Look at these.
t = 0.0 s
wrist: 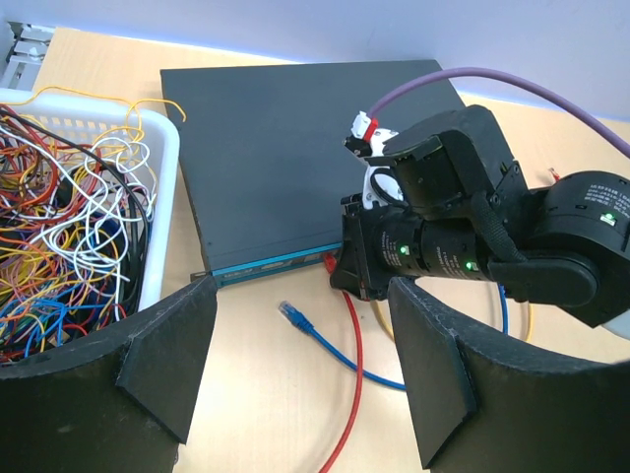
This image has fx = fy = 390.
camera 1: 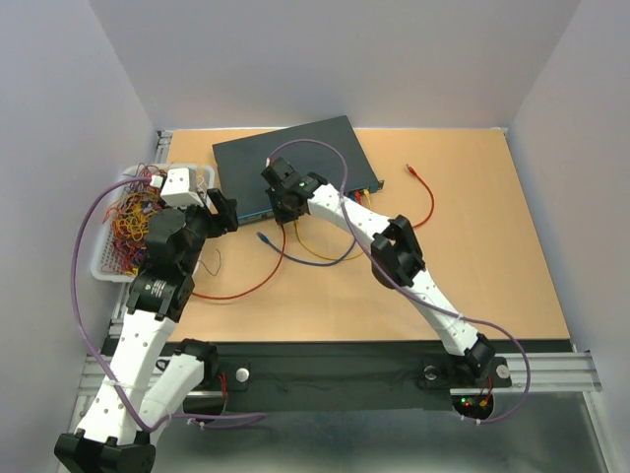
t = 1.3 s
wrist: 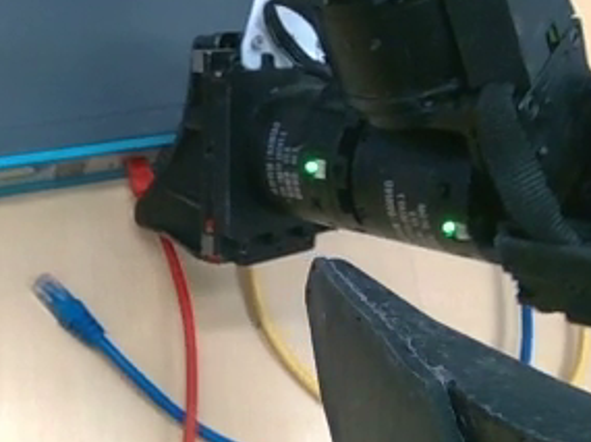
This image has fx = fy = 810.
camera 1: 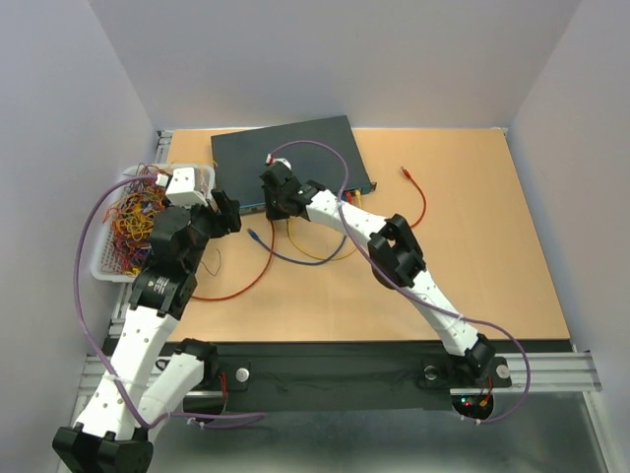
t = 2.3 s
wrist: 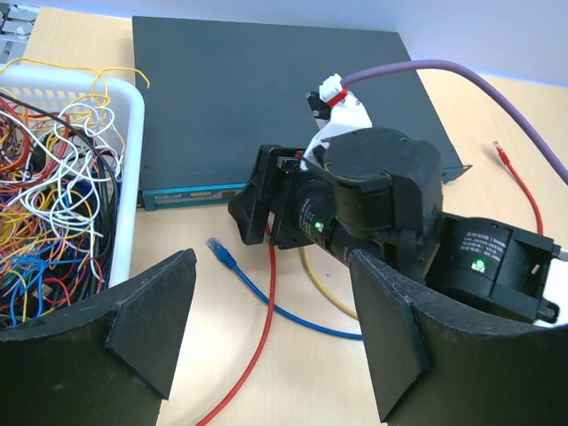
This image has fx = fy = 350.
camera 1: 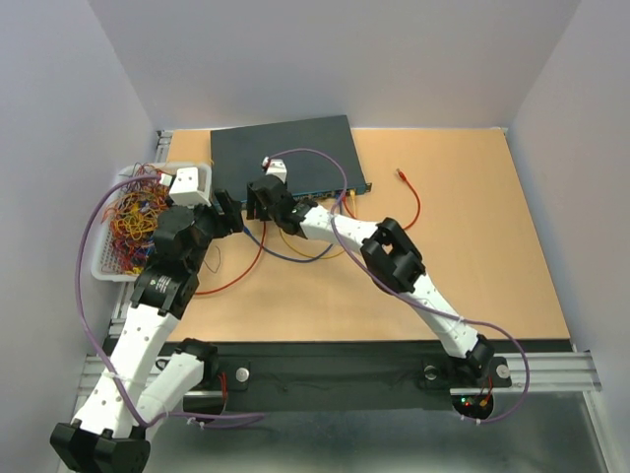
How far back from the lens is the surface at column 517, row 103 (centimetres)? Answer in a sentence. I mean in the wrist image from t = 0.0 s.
The camera is 70.9 cm from the surface at column 517, row 103.
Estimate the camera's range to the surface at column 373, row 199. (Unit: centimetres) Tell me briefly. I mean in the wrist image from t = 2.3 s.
Depth: 20.8 cm.
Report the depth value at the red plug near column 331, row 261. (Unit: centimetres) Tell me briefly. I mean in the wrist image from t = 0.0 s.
Close to 44.6 cm.
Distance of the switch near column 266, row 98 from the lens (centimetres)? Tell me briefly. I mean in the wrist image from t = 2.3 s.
Close to 46.9 cm.
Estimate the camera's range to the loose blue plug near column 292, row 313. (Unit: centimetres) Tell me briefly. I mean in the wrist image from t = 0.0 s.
Roughly 41.6 cm from the viewpoint.
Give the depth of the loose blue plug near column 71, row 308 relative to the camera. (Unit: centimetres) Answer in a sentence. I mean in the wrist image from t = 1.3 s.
It's 39.8 cm away.
